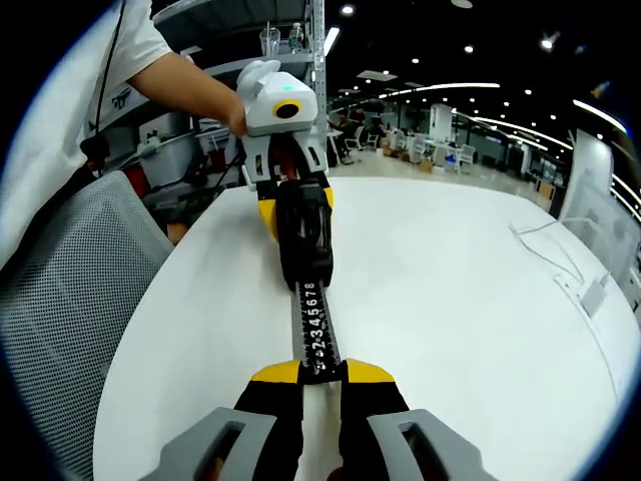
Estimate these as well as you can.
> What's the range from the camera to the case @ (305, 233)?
Maybe 162 millimeters.
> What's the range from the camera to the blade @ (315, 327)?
Maybe 134 millimeters.
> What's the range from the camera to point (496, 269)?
Maybe 206 millimeters.
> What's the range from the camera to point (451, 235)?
Maybe 268 millimeters.
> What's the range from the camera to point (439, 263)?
Maybe 217 millimeters.
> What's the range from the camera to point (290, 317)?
Maybe 160 millimeters.
